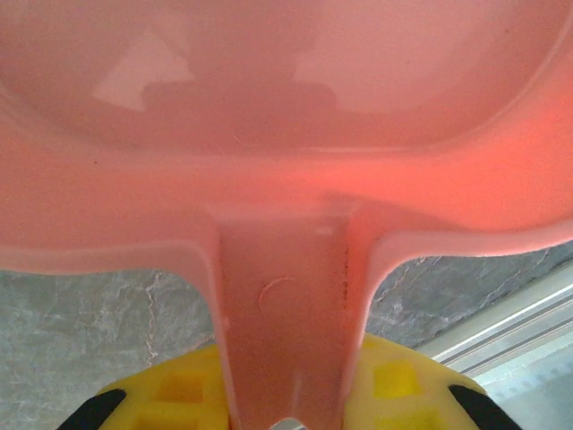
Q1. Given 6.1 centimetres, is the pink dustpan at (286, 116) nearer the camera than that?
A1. No.

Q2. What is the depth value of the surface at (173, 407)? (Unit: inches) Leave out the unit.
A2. 2.4

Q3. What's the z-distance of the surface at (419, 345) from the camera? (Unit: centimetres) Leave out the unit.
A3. 20.6

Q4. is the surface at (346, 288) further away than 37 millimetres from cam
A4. Yes.

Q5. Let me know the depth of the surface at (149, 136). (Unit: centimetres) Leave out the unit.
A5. 7.6

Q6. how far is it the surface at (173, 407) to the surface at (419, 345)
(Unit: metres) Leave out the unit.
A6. 0.182

